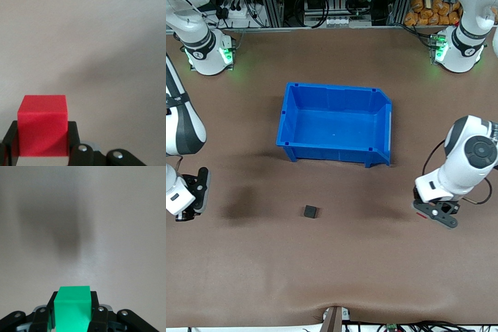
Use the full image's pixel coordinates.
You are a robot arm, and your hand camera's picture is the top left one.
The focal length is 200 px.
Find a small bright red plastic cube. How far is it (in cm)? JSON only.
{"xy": [42, 126], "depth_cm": 13.5}
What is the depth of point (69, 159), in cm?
10.7
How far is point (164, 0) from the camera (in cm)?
27.7
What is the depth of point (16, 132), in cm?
14.2
